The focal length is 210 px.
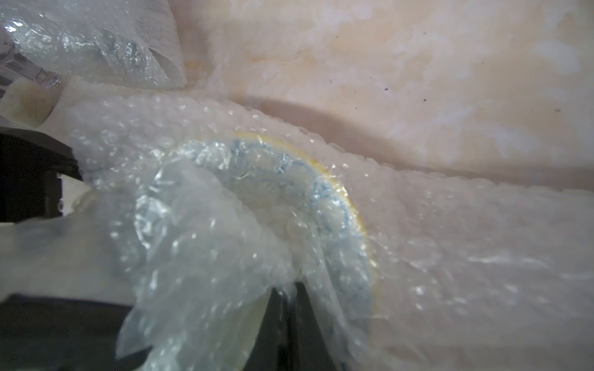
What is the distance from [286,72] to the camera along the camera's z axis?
19.1cm

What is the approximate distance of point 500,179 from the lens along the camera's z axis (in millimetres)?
114

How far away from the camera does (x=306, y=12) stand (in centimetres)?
20.7

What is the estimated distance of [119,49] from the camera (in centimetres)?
19.7

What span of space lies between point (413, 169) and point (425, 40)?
97 mm

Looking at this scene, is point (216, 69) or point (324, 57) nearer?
point (324, 57)

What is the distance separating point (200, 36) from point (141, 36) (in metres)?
0.079

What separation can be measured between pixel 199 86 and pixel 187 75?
2.9 centimetres

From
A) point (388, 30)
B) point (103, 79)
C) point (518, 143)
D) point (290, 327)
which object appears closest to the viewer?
point (290, 327)

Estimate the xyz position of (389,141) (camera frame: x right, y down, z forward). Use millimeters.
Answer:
(67, -24, 141)

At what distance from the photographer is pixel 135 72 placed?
208 millimetres

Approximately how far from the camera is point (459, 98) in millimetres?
135

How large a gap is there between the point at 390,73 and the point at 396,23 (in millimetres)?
47

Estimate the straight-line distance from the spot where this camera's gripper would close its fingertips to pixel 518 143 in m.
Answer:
0.147

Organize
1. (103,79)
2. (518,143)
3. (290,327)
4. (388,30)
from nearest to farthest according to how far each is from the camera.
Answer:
(290,327) < (518,143) < (388,30) < (103,79)

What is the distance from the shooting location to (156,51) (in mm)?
195

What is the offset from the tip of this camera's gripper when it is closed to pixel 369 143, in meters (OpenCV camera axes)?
(0.055, -0.074, 0.050)

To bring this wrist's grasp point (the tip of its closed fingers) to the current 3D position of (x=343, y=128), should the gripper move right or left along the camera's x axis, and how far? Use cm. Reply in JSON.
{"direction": "right", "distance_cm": 3.9}

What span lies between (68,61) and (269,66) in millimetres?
205

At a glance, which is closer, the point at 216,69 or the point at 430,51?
the point at 430,51

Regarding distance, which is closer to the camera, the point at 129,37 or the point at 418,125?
the point at 418,125

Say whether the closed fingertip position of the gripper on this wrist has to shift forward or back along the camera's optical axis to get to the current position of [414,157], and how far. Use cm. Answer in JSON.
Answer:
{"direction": "forward", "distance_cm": 3.7}

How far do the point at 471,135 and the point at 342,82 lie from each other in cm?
9.3

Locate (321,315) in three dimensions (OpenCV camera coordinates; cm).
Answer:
(1.5, 5.9, 9.7)

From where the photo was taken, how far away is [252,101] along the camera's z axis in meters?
0.194

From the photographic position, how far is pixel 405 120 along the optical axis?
0.465ft

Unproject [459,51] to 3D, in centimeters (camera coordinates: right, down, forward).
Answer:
(11.8, -8.3, 14.5)
